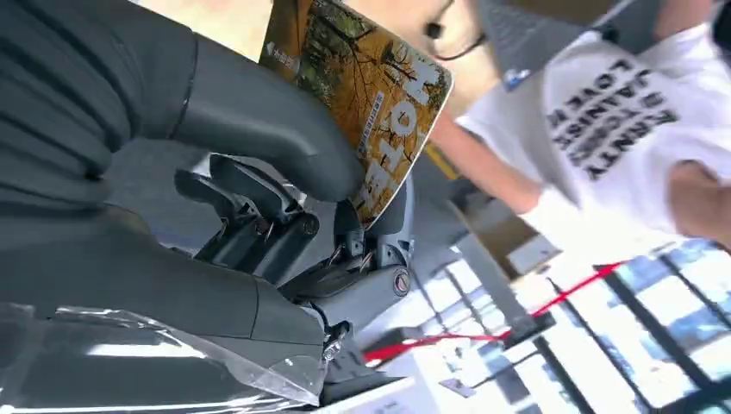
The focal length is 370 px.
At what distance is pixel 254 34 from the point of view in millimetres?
409

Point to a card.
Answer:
(371, 95)

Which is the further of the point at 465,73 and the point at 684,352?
the point at 684,352

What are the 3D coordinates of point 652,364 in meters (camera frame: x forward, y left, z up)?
(3.537, -2.737, -1.486)

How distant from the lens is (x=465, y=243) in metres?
3.399

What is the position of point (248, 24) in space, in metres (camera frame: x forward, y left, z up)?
(0.398, 0.127, 0.199)

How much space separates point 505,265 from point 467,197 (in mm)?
674

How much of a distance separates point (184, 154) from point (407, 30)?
47.20 inches

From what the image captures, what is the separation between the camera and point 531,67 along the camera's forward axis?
648mm

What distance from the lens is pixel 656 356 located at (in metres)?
3.535

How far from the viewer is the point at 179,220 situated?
1.693 meters

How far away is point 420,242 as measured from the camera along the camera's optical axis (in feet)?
10.586

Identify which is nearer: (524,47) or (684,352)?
(524,47)

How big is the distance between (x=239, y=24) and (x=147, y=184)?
1.292 meters

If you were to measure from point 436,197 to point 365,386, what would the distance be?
188.3 cm

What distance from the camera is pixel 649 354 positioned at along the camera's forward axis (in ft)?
11.698

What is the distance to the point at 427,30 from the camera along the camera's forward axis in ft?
1.617
